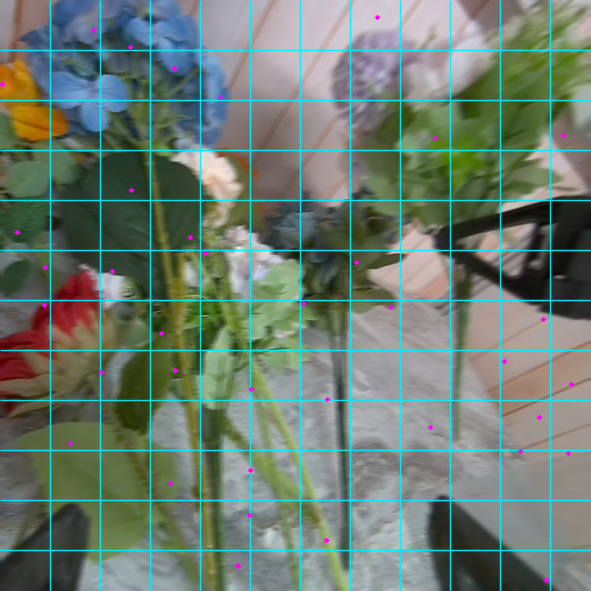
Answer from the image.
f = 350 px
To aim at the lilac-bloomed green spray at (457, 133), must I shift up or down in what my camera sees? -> up
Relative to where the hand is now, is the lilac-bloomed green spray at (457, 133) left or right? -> right
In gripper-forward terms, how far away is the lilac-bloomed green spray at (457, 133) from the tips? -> about 17.9 cm
